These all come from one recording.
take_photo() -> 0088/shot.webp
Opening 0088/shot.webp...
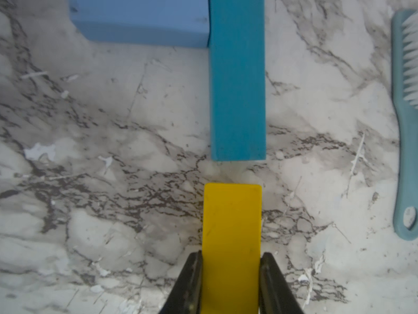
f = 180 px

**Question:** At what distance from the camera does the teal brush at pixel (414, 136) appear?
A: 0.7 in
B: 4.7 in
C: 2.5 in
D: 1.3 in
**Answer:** B

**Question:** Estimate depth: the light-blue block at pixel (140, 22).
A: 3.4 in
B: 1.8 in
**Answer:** A

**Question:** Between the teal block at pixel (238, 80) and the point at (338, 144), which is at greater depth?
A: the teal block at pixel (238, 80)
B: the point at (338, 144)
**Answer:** B

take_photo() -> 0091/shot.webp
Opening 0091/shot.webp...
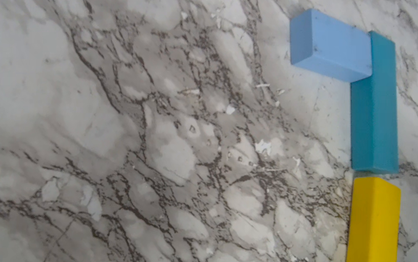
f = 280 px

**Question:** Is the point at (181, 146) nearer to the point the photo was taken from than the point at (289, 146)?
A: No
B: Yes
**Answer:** B

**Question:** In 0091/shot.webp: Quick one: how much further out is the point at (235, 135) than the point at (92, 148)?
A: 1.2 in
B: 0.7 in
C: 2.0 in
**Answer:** C

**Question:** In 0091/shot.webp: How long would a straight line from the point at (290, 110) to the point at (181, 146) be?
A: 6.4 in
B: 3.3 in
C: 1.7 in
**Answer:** B

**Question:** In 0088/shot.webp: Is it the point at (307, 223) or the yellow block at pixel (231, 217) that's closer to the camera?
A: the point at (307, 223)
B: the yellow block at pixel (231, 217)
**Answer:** B

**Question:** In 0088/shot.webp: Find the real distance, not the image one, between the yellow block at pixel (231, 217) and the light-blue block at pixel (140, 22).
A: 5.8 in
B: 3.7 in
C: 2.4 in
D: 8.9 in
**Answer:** B

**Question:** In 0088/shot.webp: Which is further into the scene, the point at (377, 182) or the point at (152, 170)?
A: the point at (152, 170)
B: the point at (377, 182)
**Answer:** B

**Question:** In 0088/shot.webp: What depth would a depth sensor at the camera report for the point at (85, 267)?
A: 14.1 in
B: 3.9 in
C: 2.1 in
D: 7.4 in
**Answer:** B

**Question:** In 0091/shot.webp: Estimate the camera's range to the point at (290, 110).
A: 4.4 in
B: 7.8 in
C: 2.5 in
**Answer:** B

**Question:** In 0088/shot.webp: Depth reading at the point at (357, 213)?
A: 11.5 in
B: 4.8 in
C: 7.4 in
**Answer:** B

